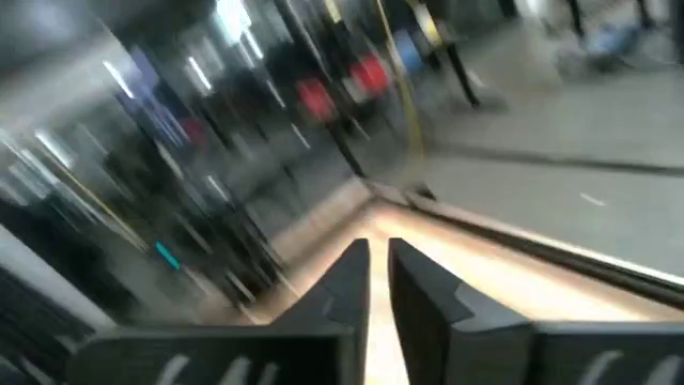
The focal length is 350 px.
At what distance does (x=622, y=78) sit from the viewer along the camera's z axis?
236.8 cm

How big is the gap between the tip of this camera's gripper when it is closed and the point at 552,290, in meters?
0.444

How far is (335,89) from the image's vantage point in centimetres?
320.8

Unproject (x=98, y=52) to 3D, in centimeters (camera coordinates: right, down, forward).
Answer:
(-190.1, -106.1, 260.5)

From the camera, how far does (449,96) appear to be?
354.5 cm

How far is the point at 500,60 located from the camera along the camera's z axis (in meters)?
3.650

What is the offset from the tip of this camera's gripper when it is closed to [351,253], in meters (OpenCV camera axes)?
(-0.010, -0.002, -0.016)

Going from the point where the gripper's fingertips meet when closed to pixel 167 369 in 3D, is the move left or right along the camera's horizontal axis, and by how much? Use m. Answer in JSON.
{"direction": "left", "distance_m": 0.030}

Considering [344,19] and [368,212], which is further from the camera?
[344,19]

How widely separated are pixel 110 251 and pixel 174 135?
1.089m

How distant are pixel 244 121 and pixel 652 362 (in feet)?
10.458

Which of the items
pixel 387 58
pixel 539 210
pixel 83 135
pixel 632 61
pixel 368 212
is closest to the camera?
pixel 368 212

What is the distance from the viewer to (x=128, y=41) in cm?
259.9

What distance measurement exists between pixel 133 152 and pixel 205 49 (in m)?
1.022

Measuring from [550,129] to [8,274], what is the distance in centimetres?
393.5

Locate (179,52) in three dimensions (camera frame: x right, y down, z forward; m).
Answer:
(-1.349, -1.109, 2.731)

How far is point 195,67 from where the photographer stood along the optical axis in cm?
278.7

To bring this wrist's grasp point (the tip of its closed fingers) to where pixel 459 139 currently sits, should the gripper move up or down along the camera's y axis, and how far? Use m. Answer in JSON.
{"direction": "up", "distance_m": 0.440}

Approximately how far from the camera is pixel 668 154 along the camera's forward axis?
1654mm

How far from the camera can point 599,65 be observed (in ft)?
8.648

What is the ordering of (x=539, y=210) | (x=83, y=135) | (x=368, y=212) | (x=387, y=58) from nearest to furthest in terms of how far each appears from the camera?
(x=368, y=212) < (x=539, y=210) < (x=83, y=135) < (x=387, y=58)

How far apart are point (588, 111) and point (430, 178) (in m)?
1.096

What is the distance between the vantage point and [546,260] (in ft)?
1.618

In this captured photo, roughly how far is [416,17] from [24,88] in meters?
3.237

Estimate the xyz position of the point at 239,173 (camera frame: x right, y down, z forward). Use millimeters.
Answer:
(-973, -168, 3101)

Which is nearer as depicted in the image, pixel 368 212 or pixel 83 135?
pixel 368 212

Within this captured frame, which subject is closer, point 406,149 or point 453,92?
point 406,149
